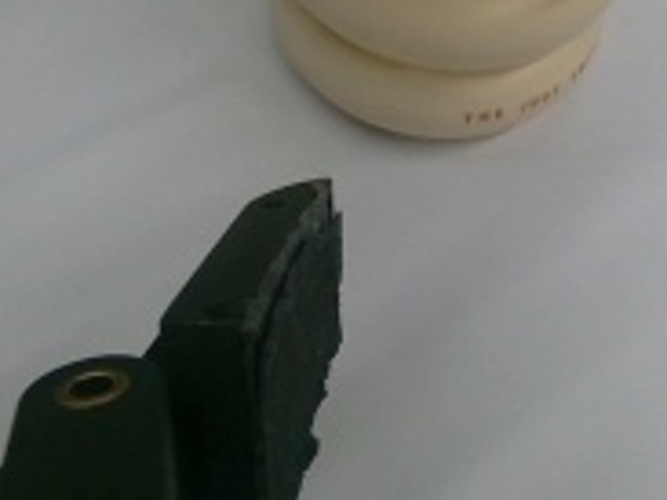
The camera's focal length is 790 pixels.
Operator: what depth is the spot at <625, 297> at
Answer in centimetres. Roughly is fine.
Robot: 22 cm
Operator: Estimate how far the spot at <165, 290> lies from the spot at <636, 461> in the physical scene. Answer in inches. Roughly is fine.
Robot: 5 in
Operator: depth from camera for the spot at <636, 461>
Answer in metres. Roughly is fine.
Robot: 0.20 m
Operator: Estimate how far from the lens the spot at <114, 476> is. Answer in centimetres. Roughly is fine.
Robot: 6 cm
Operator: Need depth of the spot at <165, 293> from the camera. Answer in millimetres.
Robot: 218 mm
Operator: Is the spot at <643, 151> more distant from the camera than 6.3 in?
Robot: yes
